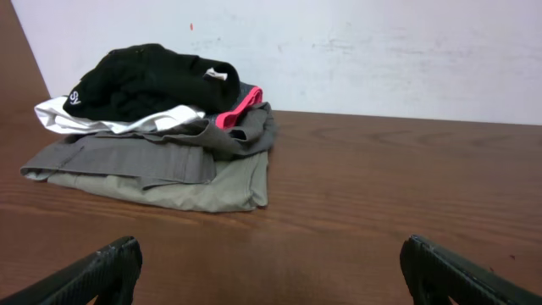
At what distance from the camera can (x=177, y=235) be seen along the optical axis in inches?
12.02

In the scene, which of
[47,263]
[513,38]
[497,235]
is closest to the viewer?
[47,263]

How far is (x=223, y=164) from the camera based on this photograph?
0.38m

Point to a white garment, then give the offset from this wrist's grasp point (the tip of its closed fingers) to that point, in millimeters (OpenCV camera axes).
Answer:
(118, 126), offset (-200, -68, 262)

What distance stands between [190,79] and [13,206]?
0.27 m

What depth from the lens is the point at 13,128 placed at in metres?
0.50

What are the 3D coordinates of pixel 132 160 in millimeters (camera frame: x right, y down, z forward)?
(-175, 9, 342)

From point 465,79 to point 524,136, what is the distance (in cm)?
15.9

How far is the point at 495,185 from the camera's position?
1.326 feet

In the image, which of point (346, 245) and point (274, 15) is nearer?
point (346, 245)

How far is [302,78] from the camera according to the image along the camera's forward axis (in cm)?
59.7

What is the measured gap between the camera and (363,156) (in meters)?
0.46

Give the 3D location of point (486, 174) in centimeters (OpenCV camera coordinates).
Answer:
(33.5, 3.3, 42.7)

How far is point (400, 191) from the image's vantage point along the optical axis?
383mm

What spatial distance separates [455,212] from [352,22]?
385mm

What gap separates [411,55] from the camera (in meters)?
0.56

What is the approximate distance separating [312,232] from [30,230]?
0.32 metres

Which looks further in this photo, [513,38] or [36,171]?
[513,38]
